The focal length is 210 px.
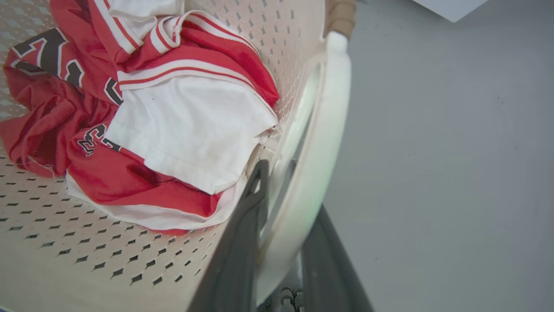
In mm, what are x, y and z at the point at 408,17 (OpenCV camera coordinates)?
(239, -244, 369)

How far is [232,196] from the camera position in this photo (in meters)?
0.206

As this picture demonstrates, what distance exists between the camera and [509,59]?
0.377 meters

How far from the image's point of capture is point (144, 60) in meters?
0.207

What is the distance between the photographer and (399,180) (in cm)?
31.6

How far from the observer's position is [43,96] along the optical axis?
0.688 ft

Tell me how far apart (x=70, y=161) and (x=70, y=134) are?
28 millimetres

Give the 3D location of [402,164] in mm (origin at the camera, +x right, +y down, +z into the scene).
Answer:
(191, 16, 315)

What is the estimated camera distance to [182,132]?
7.78 inches

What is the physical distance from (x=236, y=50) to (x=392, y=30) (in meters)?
0.303

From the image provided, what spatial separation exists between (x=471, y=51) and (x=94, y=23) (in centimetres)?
57.3

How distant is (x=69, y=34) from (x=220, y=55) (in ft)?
0.488

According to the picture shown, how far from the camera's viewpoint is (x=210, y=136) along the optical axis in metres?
0.204

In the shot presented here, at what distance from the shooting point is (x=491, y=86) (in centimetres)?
37.3

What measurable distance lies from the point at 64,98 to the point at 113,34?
84 millimetres

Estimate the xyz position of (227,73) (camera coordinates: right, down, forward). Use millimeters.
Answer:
(-47, -80, 212)

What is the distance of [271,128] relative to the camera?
0.709ft

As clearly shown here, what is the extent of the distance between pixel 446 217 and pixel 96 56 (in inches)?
19.35
